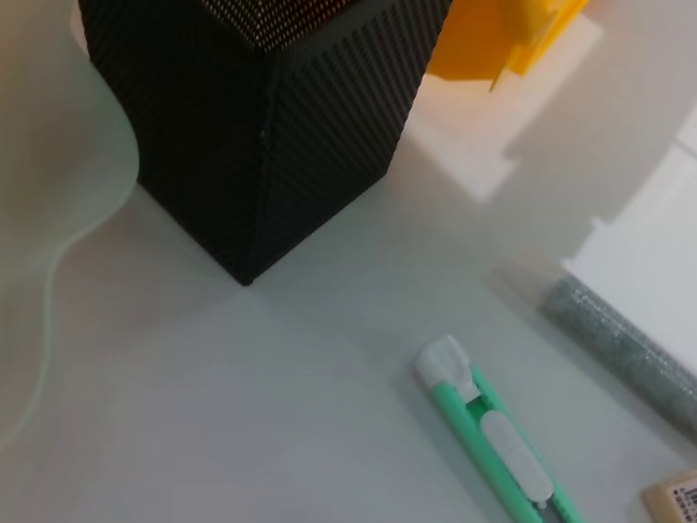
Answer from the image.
Question: Work out how far the point at (657, 225) is from the camera's viewpoint.
Answer: 28.7 centimeters

Question: Work out how far the point at (195, 91) is from the camera's viewpoint.
Answer: 18.4 centimeters

Question: Work out how far the point at (298, 168) is from the camera's viewpoint.
Answer: 20.5 centimeters

Question: Work out how far the point at (271, 200) is from the camera's viewpoint.
Answer: 20.8 centimeters

